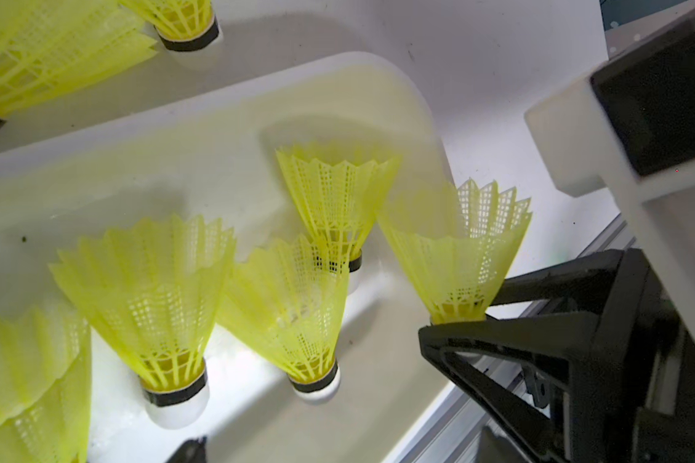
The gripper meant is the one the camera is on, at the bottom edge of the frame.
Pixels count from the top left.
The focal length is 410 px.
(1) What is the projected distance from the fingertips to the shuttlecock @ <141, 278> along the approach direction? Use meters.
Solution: 0.064 m
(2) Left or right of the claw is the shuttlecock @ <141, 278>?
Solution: left
